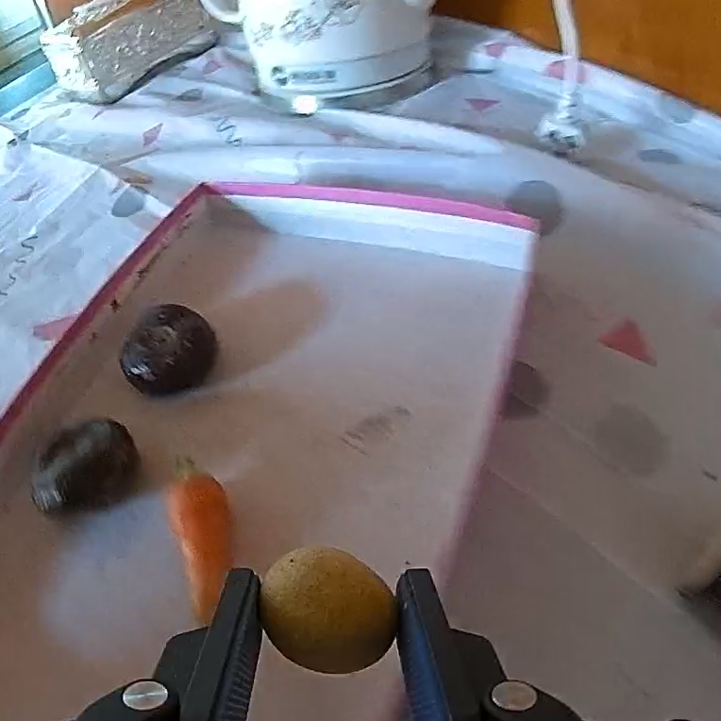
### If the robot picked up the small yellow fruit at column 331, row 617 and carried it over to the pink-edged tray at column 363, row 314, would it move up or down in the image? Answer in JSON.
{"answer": "up"}

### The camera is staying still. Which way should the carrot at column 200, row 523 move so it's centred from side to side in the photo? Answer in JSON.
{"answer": "right"}

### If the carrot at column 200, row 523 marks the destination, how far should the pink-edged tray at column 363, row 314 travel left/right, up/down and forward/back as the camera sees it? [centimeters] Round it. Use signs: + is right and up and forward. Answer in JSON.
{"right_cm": -6, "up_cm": -8, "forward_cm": -7}

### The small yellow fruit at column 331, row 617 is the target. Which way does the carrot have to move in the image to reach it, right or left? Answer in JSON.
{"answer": "right"}

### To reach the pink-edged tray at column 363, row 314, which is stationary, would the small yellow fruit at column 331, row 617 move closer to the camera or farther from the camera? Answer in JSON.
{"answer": "farther"}

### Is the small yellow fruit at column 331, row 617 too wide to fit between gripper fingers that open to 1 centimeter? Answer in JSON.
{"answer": true}

